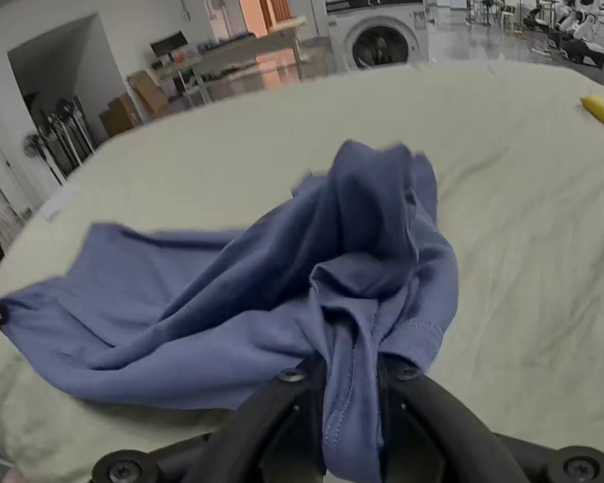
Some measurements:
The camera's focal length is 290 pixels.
Operator: Which would the camera see as farther away: the blue shirt at <209, 316> or pixel <207, 7>?
Robot: Pixel <207, 7>
Operator: Which would the camera see as farther away: pixel <515, 166> or pixel <307, 112>?
Robot: Pixel <307, 112>
Operator: Which would the camera see as farther away: pixel <222, 416> or pixel <152, 391>?
Robot: Pixel <222, 416>
Operator: Which would the camera see as farther away: pixel <393, 39> or pixel <261, 148>?
Robot: Pixel <393, 39>
Operator: what is distance between pixel <222, 416> and the blue shirt at <209, 316>
(in millimetres) Roughly is fine.
Robot: Approx. 104 mm
